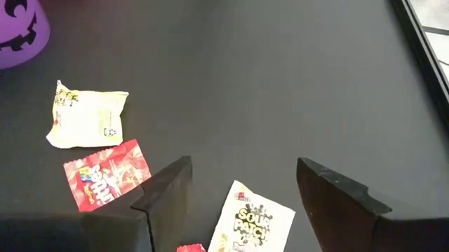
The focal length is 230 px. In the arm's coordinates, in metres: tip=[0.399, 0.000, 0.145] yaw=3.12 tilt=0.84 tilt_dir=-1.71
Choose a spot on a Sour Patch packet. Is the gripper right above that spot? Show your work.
Sour Patch packet: pixel (255, 222)
Where the gripper would land: (217, 207)
Gap right in the image ≈ 0.038 m
Gap up in the image ≈ -0.014 m
Image right, in the arm's axes = (cos(yaw), sin(yaw)) = (cos(3.12), sin(3.12)) = (-1.000, 0.022)
Image up, in the arm's axes = (-sin(yaw), cos(yaw)) = (-0.022, -1.000)
Move = gap right × image right + gap up × image up = 0.038 × (-1.000, 0.022) + (-0.014) × (-0.022, -1.000) = (-0.038, 0.015) m
Target = tip + move = (0.399, 0.000) + (-0.038, 0.015) = (0.361, 0.015) m
Distance to move = √((-0.038)² + 0.015²) = 0.041 m
Lined up (within 0.02 m)? 0.041 ≥ 0.02, so no
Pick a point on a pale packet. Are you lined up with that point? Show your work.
Pale packet: pixel (86, 109)
Where the gripper would land: (217, 207)
Gap right in the image ≈ -0.148 m
Gap up in the image ≈ 0.094 m
Image right, in the arm's axes = (cos(yaw), sin(yaw)) = (cos(3.12), sin(3.12)) = (-1.000, 0.022)
Image up, in the arm's axes = (-sin(yaw), cos(yaw)) = (-0.022, -1.000)
Move = gap right × image right + gap up × image up = -0.148 × (-1.000, 0.022) + 0.094 × (-0.022, -1.000) = (0.146, -0.097) m
Target = tip + move = (0.399, 0.000) + (0.146, -0.097) = (0.545, -0.097) m
Distance to move = √(0.146² + (-0.097)²) = 0.175 m
Lined up (within 0.02 m)? 0.175 ≥ 0.02, so no
